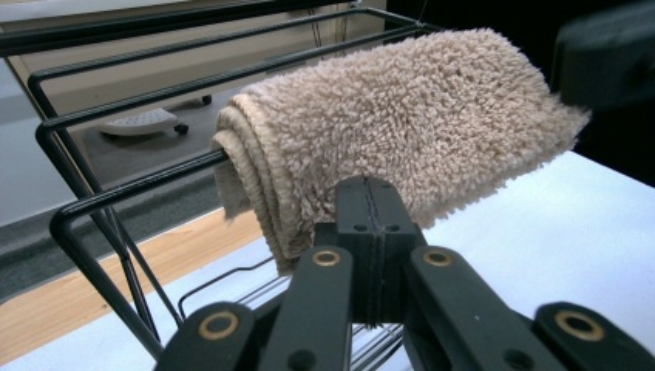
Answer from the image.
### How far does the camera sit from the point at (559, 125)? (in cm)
13 centimetres

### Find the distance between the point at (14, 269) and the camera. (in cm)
111 centimetres

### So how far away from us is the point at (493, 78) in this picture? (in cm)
14 centimetres

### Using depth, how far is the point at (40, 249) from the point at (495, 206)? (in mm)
1437 millimetres

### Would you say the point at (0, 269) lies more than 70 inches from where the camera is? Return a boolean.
False

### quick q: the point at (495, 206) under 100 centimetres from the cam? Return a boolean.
True

